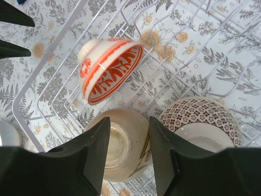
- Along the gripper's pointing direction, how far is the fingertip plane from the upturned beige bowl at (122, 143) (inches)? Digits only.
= 0.3
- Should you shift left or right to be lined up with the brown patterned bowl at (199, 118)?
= right
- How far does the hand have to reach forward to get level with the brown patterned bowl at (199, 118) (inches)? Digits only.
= 0.8
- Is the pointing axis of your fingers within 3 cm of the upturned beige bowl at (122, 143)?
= No
